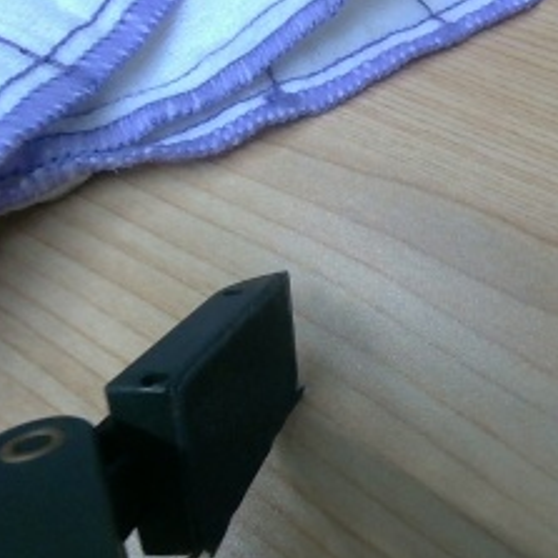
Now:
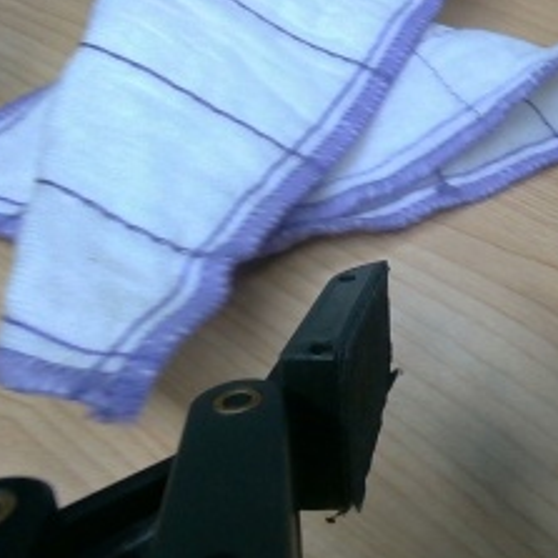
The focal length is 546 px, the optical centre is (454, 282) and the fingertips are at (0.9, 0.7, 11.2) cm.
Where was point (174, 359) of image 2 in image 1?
out of view
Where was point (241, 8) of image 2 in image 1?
out of view
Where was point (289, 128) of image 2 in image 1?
[41, 28]
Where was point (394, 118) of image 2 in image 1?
[205, 7]
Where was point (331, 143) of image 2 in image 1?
[108, 46]
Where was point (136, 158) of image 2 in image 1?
out of view
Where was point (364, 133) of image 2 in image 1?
[161, 30]
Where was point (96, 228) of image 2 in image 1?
out of view
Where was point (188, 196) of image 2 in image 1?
out of view
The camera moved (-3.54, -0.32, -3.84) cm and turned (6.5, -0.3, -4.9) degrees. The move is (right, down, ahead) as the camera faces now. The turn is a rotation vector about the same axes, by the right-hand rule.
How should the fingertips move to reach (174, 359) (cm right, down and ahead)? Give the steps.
Same point in image 1: out of view, so can't triangulate
Estimated depth ~ 14.1 cm
Right of the camera = (x - centre x) * depth / focal length = (174 - 454) * 14.1 / 546 = -7.2 cm
Down from the camera = (y - centre y) * depth / focal length = (359 - 282) * 14.1 / 546 = 2.0 cm
From the fingertips = (right, down, depth) - fingertips = (-7.2, 2.0, 14.1) - (0.9, 0.7, 11.2) = (-8.1, 1.3, 2.9) cm
If I closed now, would that point be between the fingertips? no
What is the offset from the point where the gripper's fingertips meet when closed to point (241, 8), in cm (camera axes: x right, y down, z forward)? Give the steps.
Same point in image 1: out of view, so can't triangulate
Estimated depth ~ 18.2 cm
Right of the camera = (x - centre x) * depth / focal length = (241 - 454) * 18.2 / 546 = -7.1 cm
Down from the camera = (y - centre y) * depth / focal length = (8 - 282) * 18.2 / 546 = -9.1 cm
From the fingertips = (right, down, depth) - fingertips = (-7.1, -9.1, 18.2) - (0.9, 0.7, 11.2) = (-8.0, -9.8, 7.0) cm
If I closed now, would that point be between the fingertips? no
